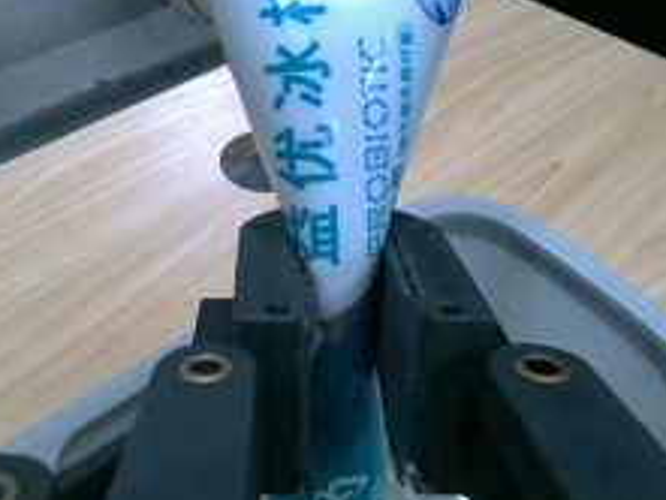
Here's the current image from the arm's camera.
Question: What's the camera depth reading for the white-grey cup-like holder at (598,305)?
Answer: Approximately 0.145 m

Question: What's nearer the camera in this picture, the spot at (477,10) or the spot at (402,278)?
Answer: The spot at (402,278)

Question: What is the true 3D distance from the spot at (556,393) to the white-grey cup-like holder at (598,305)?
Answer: Approximately 0.081 m

